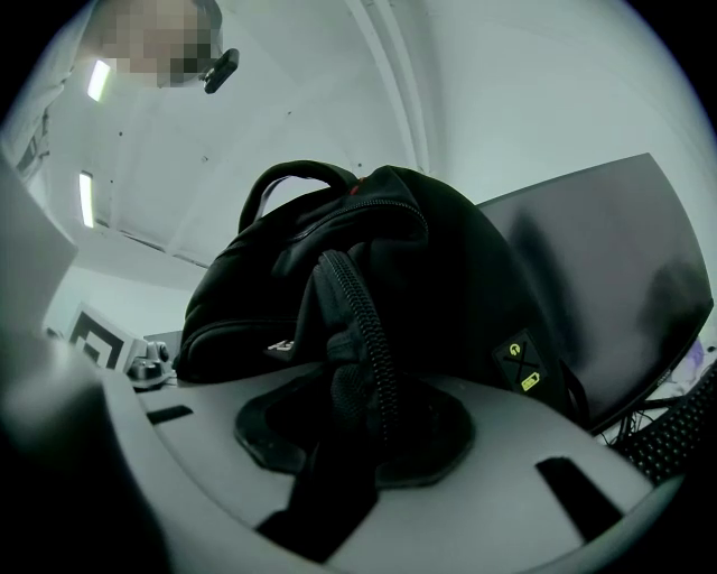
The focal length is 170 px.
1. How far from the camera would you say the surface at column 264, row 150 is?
1.601 meters
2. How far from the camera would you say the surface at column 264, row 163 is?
1.760 meters
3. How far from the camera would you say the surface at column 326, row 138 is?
1.667 meters
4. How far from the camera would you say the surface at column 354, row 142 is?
1.784 meters
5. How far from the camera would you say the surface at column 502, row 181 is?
1.036 meters
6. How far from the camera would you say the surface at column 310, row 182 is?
2.253 meters
